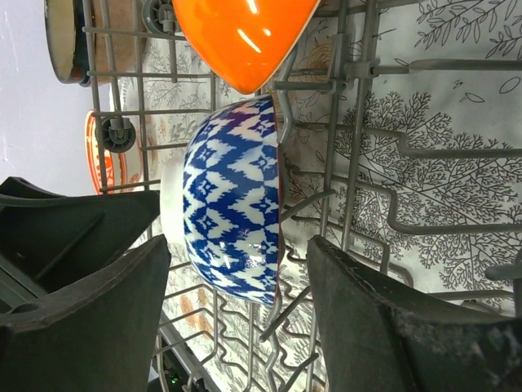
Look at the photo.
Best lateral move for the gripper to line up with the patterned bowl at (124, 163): left.
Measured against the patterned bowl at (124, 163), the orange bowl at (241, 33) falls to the right in the image.
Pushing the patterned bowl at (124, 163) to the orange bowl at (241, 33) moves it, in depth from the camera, closer
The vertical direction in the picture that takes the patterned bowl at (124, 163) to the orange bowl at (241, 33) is up.
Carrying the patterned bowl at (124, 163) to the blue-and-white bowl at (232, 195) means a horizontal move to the right in the frame.
